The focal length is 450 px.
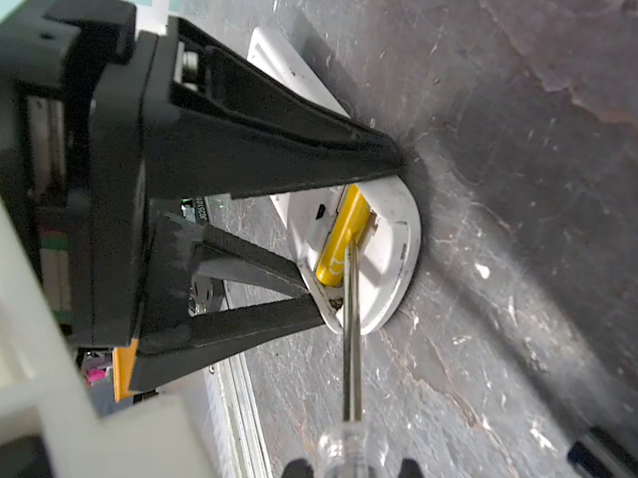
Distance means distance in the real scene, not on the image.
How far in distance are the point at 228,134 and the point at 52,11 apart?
0.04m

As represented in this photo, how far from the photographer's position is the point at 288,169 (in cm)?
11.9

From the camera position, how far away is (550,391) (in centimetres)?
10.0

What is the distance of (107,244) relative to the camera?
0.368ft

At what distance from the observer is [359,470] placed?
0.09 metres

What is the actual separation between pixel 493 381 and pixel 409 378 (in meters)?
0.04

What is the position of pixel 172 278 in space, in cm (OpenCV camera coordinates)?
(-5.0, 1.3, 16.3)

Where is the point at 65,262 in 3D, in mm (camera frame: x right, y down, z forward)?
(-60, 5, 113)

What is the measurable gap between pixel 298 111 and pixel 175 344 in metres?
0.08

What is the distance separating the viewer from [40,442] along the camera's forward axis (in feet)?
0.23

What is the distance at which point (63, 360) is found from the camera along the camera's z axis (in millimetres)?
78

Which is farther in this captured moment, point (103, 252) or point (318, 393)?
point (318, 393)

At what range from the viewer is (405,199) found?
0.14 metres

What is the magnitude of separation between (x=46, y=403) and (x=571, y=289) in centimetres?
10.0

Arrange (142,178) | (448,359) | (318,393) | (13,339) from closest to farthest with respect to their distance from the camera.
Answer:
(13,339) < (142,178) < (448,359) < (318,393)

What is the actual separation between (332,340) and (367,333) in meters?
0.03

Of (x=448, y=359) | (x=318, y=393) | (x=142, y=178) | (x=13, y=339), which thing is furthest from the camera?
(x=318, y=393)

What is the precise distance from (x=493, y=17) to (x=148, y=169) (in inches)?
3.58

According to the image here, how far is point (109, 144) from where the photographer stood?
98mm

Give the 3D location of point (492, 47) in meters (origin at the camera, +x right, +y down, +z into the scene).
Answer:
(0.045, -0.046, 0.112)

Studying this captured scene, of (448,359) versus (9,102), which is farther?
(448,359)

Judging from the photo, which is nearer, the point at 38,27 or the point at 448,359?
the point at 38,27

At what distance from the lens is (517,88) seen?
10.6 centimetres
